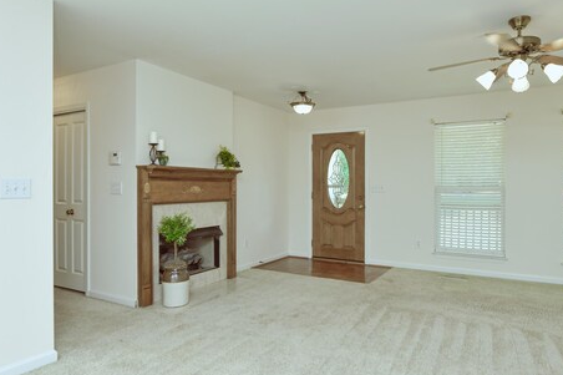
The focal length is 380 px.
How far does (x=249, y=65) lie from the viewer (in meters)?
4.04

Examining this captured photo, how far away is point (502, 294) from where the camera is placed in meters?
4.07

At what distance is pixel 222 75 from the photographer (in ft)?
14.6

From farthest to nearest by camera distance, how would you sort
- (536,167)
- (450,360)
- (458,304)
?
(536,167) > (458,304) > (450,360)

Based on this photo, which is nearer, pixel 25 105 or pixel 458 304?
pixel 25 105

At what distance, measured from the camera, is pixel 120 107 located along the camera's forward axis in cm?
411

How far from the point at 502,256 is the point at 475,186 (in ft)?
3.32

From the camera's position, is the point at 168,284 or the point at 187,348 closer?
the point at 187,348

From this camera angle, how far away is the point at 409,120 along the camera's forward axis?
5.53m

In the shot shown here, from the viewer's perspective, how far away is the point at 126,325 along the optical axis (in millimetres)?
3449

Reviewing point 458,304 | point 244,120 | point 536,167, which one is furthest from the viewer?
point 244,120

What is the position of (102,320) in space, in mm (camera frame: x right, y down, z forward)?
(-1587, 1202, 3587)

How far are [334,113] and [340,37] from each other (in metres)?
3.01

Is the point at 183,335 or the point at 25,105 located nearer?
the point at 25,105

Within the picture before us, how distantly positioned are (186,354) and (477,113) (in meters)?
4.61

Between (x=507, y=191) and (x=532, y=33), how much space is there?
2.52 metres

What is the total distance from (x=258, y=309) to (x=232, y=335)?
0.65 m

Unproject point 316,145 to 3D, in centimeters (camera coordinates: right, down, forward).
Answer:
(62, -71, 635)

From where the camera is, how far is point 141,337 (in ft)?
10.4

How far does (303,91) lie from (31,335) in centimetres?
381

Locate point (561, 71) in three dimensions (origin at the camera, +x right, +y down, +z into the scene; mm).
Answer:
(2091, -867, 2632)

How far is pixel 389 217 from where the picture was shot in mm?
5711

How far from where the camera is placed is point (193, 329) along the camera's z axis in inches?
130
